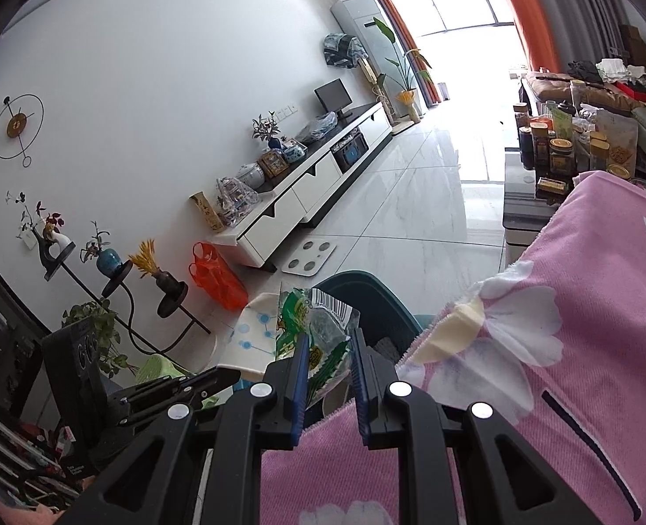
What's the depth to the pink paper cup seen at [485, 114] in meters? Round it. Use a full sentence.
I can't tell, because I don't see any pink paper cup.
Given the spot at [135, 255] and the spot at [246, 210], return the one farther from the camera. Tell me briefly.
Looks like the spot at [246, 210].
I want the one farther from the camera, the spot at [410, 276] or the spot at [171, 163]. Tell me briefly.
The spot at [171, 163] is further.
Measured from the camera, is the spot at [383, 220] farther than the bin seen at [369, 297]? Write 1 for yes and 0 for no.
1
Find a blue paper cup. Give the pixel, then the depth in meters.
I'd need a view that shows the blue paper cup, and this one doesn't.
